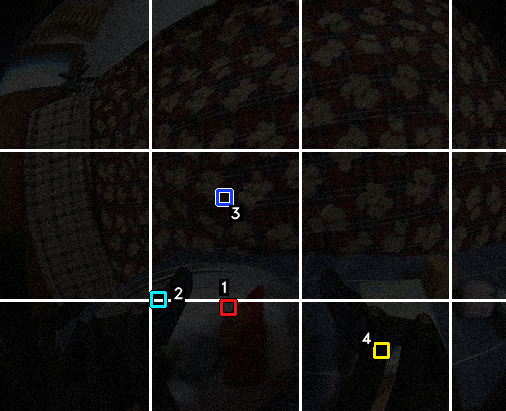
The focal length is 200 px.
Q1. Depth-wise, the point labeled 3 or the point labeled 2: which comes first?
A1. The point labeled 2

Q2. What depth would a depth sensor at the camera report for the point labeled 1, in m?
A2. 0.273 m

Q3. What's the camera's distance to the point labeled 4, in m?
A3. 0.047 m

